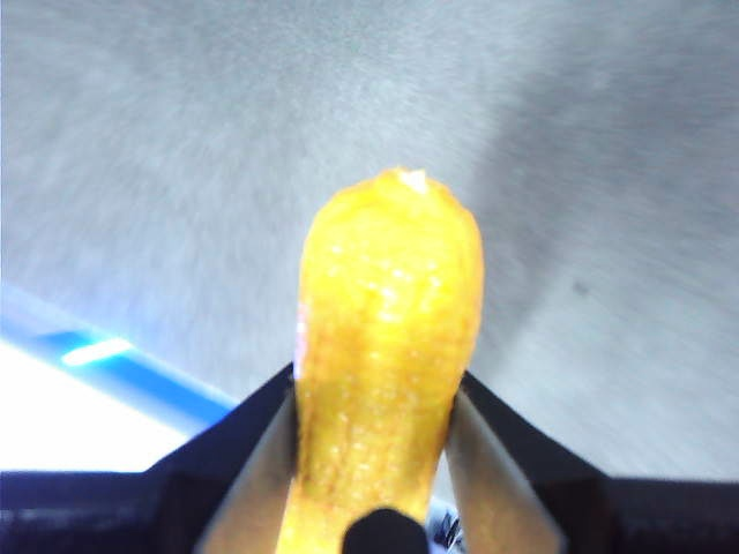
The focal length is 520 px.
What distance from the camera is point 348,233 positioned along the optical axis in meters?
0.100

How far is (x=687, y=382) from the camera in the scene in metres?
0.253

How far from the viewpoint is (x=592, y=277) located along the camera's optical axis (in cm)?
24.9

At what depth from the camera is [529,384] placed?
257 millimetres

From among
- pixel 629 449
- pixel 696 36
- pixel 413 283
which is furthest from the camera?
pixel 629 449

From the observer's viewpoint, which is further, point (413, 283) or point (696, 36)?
point (696, 36)

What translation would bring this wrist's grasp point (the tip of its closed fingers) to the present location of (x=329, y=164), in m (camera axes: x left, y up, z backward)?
(0.023, 0.079, -0.113)

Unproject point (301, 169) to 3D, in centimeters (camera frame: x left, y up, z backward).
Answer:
(3.6, 5.1, -24.7)

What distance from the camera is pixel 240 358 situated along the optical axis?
0.261 m

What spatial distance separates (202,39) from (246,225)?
0.087 m

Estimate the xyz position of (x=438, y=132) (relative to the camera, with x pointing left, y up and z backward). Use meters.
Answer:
(-0.028, 0.067, -0.243)

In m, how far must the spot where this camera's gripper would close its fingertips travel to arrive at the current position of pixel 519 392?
0.146

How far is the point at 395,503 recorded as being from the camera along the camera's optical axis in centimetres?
10.8

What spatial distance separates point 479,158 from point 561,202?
0.044 meters

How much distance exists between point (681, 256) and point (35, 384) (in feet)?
1.064

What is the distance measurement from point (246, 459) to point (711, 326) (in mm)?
244

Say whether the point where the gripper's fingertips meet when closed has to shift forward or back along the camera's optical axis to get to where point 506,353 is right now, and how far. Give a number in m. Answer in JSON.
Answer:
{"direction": "forward", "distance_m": 0.122}

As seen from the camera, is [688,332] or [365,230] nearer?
[365,230]

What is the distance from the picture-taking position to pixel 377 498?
0.106 m

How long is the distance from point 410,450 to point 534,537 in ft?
0.109

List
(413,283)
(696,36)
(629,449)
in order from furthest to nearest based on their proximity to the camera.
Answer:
(629,449) → (696,36) → (413,283)

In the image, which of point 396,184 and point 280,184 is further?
point 280,184

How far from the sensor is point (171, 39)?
0.789 feet

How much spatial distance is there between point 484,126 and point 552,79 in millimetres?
36

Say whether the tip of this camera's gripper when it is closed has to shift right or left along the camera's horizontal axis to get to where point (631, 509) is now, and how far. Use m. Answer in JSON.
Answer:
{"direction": "right", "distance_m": 0.027}

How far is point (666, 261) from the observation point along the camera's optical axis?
0.246 meters

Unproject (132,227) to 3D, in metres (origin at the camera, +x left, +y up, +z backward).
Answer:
(0.119, 0.023, -0.254)
